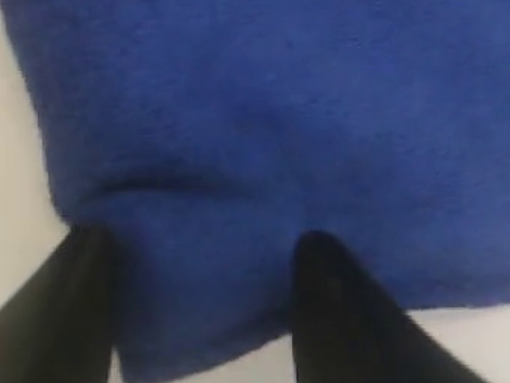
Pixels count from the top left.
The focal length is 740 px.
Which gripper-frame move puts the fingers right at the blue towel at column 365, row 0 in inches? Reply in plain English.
The blue towel is 1.2 inches right, 1.6 inches up and 1.0 inches forward.
